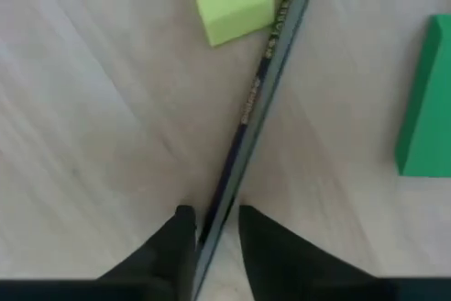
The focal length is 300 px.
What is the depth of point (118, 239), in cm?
9.6
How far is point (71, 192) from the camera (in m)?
0.090
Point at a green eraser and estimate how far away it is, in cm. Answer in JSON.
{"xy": [437, 95], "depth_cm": 8.0}
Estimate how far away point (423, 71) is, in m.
0.081
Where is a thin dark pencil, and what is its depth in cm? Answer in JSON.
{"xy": [249, 129], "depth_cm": 8.7}
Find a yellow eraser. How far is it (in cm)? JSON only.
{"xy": [235, 19], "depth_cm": 7.6}
